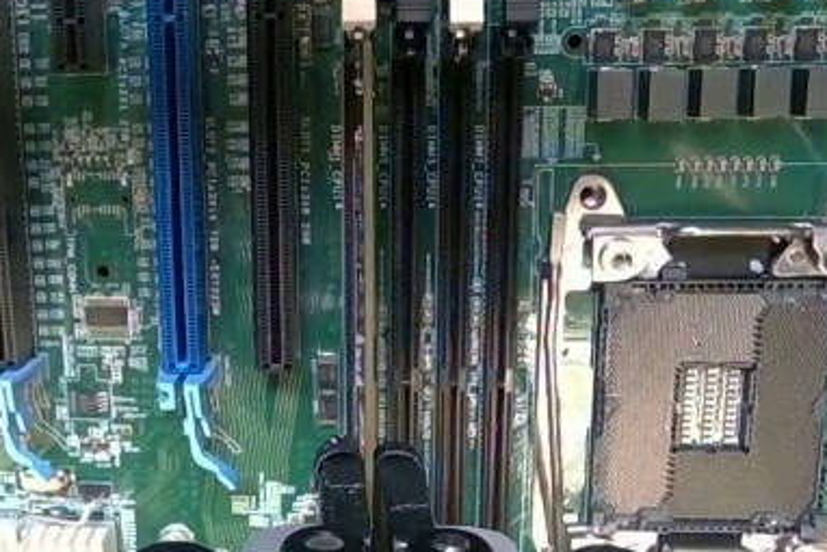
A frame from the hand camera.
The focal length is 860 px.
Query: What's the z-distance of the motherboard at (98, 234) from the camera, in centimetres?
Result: 19.1 centimetres
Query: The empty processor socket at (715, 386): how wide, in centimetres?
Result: 4.8 centimetres
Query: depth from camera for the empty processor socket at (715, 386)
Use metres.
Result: 0.186 metres
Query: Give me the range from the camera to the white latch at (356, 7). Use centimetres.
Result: 16.5 centimetres
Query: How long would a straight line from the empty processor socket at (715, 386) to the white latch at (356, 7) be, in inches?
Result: 4.5 inches
